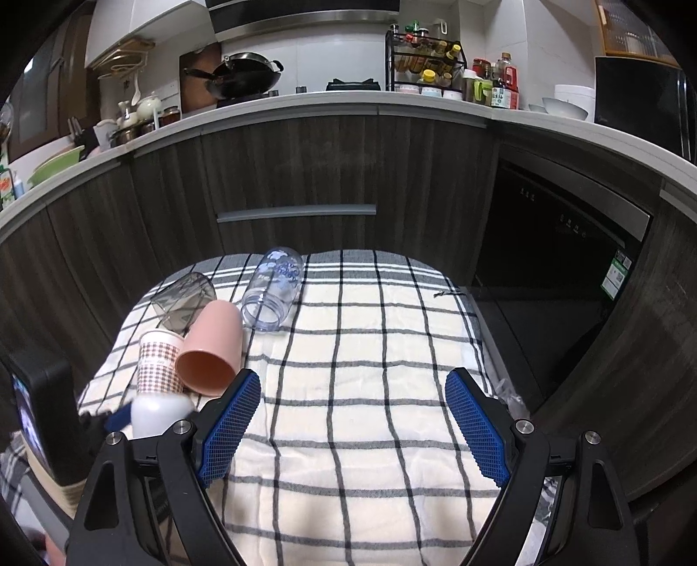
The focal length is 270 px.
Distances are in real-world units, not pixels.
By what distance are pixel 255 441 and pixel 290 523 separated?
92mm

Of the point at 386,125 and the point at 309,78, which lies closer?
the point at 386,125

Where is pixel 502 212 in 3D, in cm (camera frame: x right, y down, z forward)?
(48.1, -27.9, 73.6)

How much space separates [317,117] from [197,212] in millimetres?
563

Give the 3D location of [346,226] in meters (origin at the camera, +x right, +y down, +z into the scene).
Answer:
(-0.021, -0.257, 0.919)

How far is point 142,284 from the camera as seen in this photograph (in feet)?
2.924

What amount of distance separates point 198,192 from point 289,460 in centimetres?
95.5

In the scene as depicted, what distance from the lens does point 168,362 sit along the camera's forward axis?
23.8 centimetres

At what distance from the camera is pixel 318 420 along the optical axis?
0.827ft

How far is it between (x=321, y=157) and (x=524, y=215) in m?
0.637

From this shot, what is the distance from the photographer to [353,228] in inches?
36.38

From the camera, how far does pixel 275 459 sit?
21.4 cm

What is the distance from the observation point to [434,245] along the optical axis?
0.958m

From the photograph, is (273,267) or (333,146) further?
(333,146)

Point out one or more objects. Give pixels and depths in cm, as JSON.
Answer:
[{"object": "checked cloth", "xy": [370, 392], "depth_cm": 27.8}, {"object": "white cup", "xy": [159, 412], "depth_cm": 16.9}]

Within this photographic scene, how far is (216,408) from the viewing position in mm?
80

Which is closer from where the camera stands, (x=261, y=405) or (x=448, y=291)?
(x=261, y=405)

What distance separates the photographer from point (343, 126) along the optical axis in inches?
27.50
